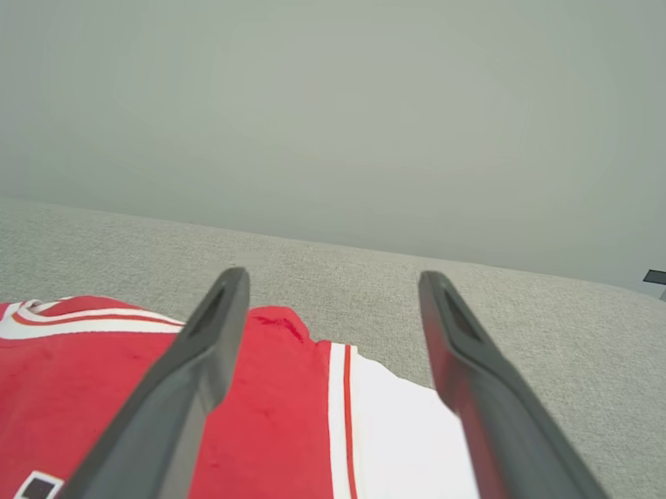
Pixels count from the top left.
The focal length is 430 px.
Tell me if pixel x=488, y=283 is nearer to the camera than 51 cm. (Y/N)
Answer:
Y
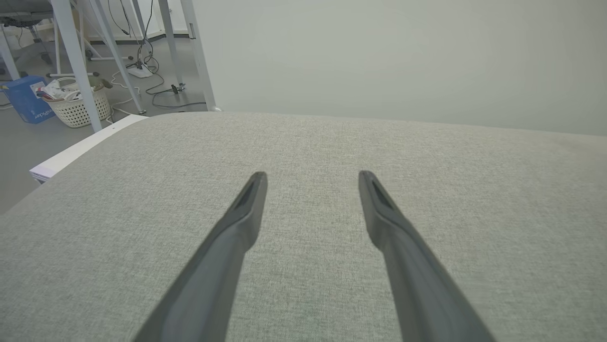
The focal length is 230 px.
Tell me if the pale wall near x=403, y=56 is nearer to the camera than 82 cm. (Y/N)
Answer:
Y
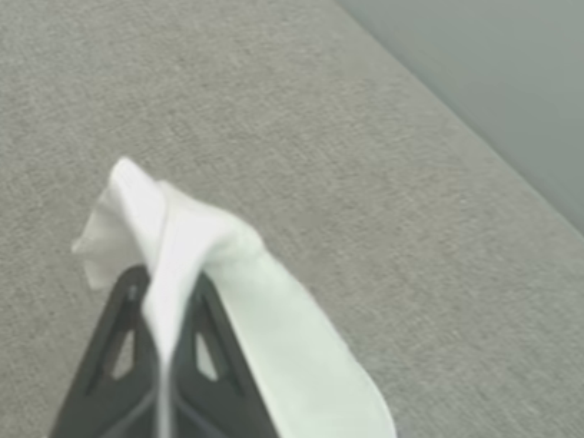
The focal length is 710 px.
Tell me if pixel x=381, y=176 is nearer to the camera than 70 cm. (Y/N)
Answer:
Y
